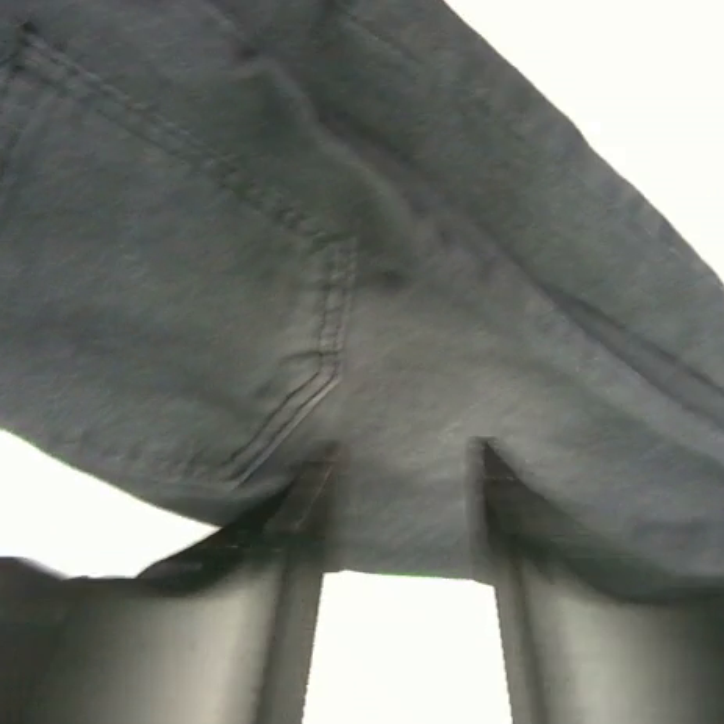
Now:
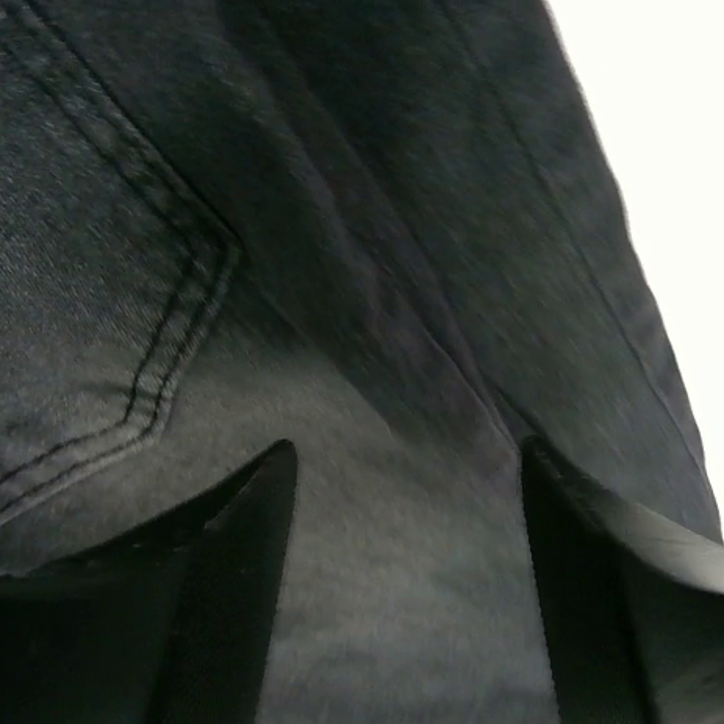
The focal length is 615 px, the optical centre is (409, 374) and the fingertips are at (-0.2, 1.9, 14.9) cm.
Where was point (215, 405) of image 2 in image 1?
[368, 346]
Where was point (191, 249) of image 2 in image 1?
[330, 248]
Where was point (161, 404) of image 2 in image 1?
[338, 354]
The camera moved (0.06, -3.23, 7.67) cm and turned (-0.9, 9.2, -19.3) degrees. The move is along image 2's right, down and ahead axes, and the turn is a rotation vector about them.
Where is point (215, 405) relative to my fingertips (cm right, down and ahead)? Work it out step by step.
Same point in image 1: (368, 346)
Lens distortion: small
Without the rotation = (368, 346) rotated by (0.9, -9.2, 19.3) degrees = (282, 307)
Shift in y = 307 - 405 = -98 px
Pixels from centre = 307 - 374 = -67 px
Depth = (focal length * move down - pixels from centre * move ahead) / shift = (615 * (-3.23) - (-67) * 7.67) / (-98) = (-1986.45 - (-513.89)) / (-98) = -1472.56 / (-98) = 15.0 cm
Right of the camera = (x - centre x) * depth / focal length = (215 - 409) * 15.0 / 615 = -4.7 cm
Down from the camera = (y - centre y) * depth / focal length = (405 - 374) * 15.0 / 615 = 0.8 cm
Offset = (right, down, depth) - fingertips = (-4.7, 0.8, 15.0) - (-0.2, 1.9, 14.9) = (-4.5, -1.1, 0.1) cm
Would closing now pinch that exact spot? maybe
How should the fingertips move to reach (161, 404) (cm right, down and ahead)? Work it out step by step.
Same point in image 1: (338, 354)
Lens distortion: small
Without the rotation = (338, 354) rotated by (0.9, -9.2, 19.3) degrees = (250, 304)
Shift in y = 304 - 404 = -100 px
Pixels from centre = 304 - 374 = -70 px
Depth = (focal length * move down - pixels from centre * move ahead) / shift = (615 * (-3.23) - (-70) * 7.67) / (-100) = (-1986.45 - (-536.9)) / (-100) = -1449.55 / (-100) = 14.5 cm
Right of the camera = (x - centre x) * depth / focal length = (161 - 409) * 14.5 / 615 = -5.8 cm
Down from the camera = (y - centre y) * depth / focal length = (404 - 374) * 14.5 / 615 = 0.7 cm
Offset = (right, down, depth) - fingertips = (-5.8, 0.7, 14.5) - (-0.2, 1.9, 14.9) = (-5.6, -1.2, -0.4) cm
Would closing now pinch that exact spot? no
